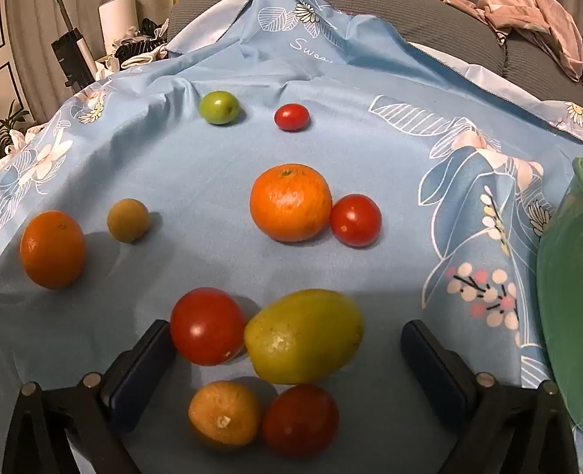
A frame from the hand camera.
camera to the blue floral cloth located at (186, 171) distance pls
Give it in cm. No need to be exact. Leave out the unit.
18

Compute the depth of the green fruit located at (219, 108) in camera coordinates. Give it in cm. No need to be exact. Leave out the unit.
21

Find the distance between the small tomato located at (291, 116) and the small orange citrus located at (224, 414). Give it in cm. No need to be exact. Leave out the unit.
21

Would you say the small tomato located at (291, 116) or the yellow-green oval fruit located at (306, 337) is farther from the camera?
small tomato

